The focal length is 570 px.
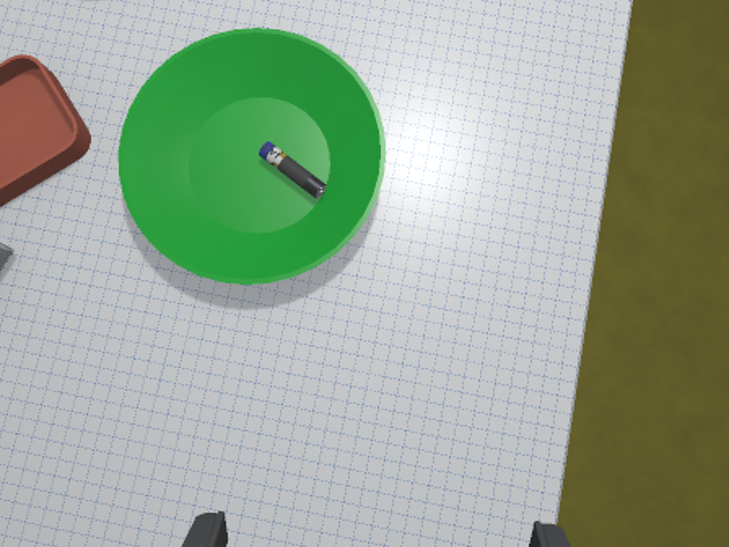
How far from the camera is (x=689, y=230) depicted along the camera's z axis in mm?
1102

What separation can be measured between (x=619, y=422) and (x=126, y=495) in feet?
3.138

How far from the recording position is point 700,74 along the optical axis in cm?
115.1

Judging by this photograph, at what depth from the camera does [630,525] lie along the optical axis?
102.2 cm

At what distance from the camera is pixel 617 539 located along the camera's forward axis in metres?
1.018

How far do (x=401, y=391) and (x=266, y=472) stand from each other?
0.295 feet

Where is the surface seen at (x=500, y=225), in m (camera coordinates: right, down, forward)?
(0.083, -0.029, 0.346)

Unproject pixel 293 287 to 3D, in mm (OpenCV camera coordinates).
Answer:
(-42, 8, 343)

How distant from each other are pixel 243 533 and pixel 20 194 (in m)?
0.243

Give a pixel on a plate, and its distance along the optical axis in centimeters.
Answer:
(222, 171), 35.0 centimeters

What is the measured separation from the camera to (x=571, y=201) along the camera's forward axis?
347 mm

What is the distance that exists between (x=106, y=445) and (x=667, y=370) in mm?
1029

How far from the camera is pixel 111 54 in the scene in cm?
36.8

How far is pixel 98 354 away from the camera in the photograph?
0.339 meters

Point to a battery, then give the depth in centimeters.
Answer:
(292, 170), 33.8 centimeters

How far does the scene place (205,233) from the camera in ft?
1.112
